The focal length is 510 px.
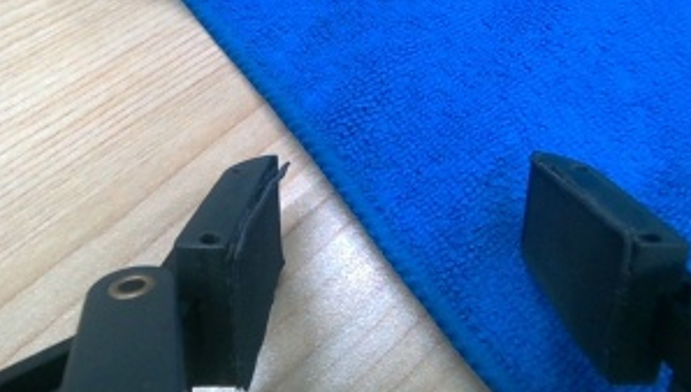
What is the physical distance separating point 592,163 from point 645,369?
41mm

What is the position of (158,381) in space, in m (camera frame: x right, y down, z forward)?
(-0.019, 0.018, 0.052)

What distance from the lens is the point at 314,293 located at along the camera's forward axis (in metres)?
0.109

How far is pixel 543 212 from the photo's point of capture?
0.287 ft

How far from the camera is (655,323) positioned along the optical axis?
0.071m

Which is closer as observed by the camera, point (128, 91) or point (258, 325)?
point (258, 325)

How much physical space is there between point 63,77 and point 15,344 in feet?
0.225

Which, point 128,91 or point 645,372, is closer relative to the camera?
point 645,372

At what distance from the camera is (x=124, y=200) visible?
0.120 m

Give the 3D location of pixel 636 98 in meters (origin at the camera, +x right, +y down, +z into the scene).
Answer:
(0.063, -0.021, 0.107)

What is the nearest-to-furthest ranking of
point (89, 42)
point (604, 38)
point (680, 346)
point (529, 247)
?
point (680, 346), point (529, 247), point (604, 38), point (89, 42)

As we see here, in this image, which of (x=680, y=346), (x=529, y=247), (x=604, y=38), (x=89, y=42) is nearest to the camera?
(x=680, y=346)

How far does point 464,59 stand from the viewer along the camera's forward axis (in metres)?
0.113

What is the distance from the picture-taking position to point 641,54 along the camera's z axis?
113mm

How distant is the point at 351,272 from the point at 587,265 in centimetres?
4.9

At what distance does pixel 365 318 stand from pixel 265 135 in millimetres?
48

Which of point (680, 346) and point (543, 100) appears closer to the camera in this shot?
point (680, 346)

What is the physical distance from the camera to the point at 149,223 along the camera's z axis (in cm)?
11.7

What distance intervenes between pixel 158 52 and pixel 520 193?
10.1 cm

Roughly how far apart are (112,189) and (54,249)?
18 millimetres

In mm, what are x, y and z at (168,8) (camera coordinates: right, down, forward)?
(-50, -53, 139)

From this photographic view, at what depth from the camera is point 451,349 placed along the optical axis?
9.6 cm

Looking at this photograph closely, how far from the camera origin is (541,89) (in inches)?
4.26
